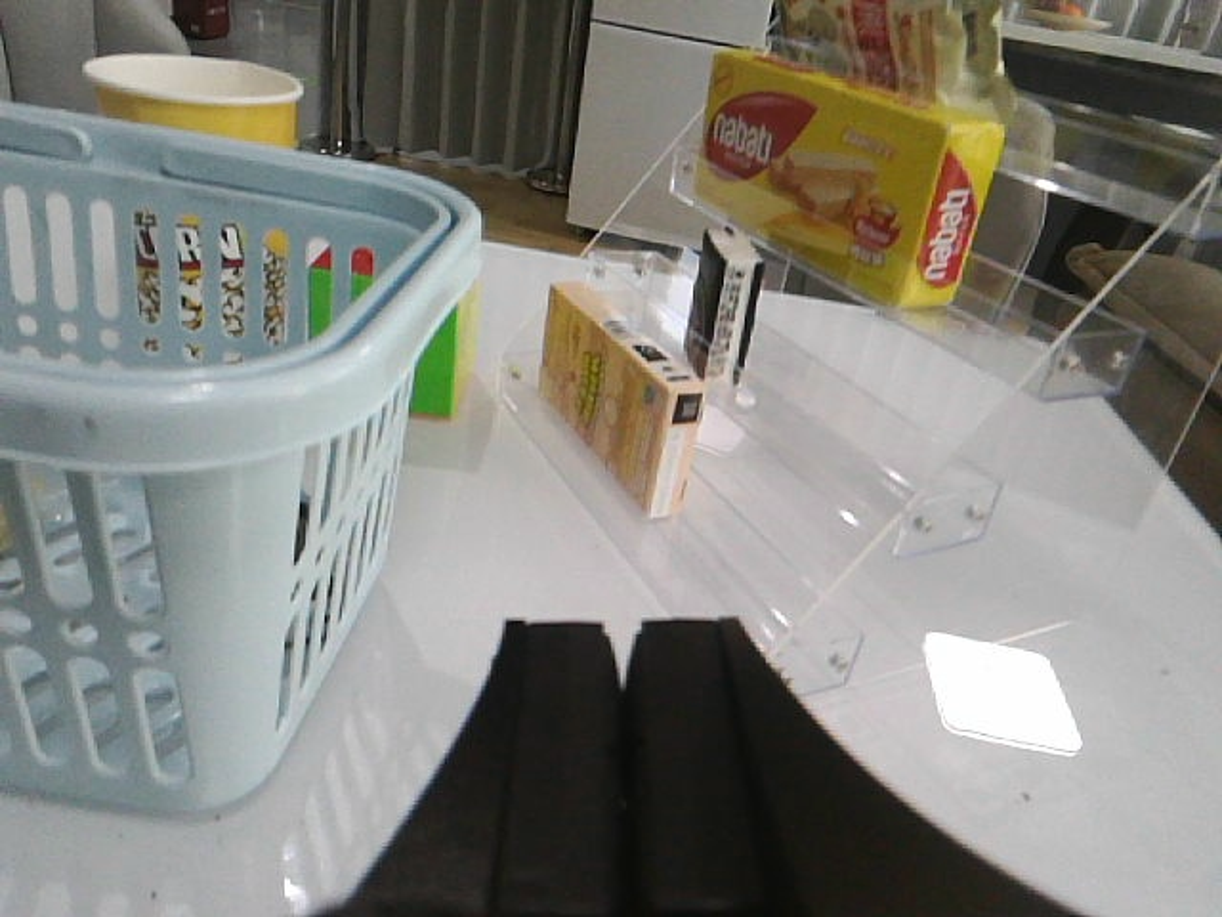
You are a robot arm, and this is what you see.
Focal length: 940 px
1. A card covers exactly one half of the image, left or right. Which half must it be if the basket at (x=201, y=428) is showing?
Right
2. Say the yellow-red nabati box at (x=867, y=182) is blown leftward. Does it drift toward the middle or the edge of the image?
The middle
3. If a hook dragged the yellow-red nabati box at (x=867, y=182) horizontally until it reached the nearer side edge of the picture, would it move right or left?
Right
